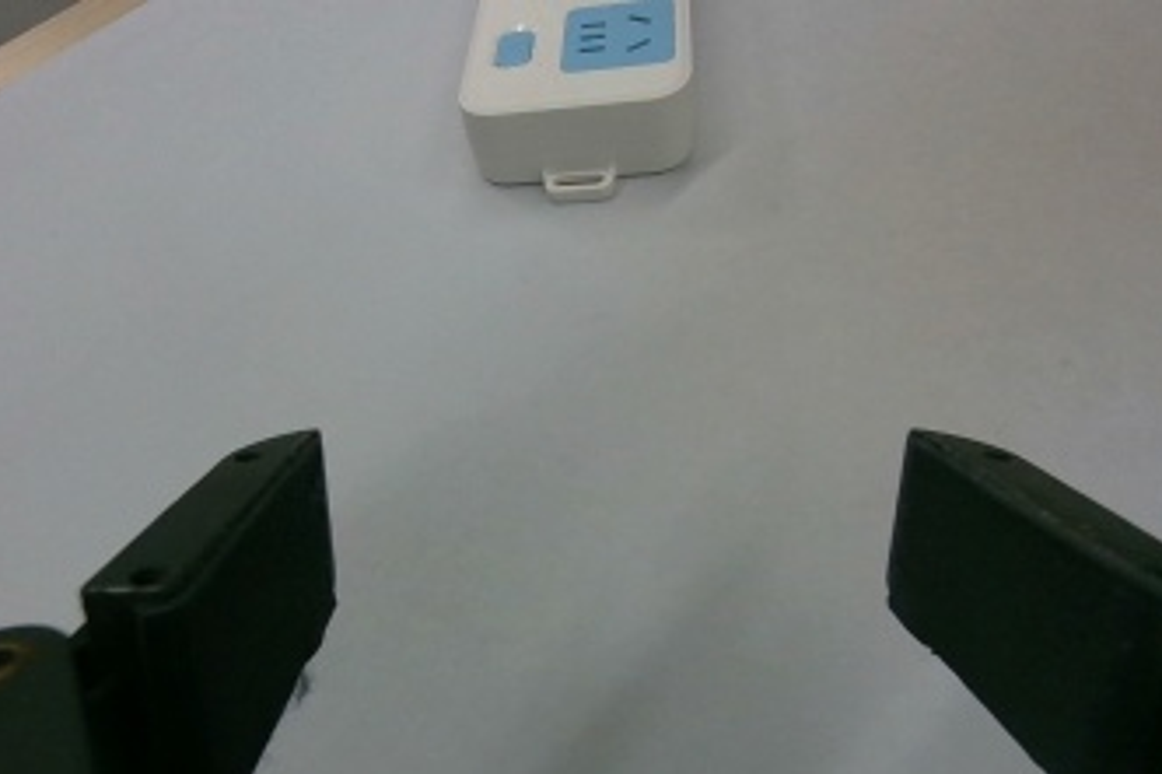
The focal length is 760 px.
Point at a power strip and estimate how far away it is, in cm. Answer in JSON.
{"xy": [575, 89], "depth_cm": 22.4}
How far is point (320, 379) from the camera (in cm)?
21.4
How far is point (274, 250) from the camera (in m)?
0.25
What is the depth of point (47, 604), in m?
0.19
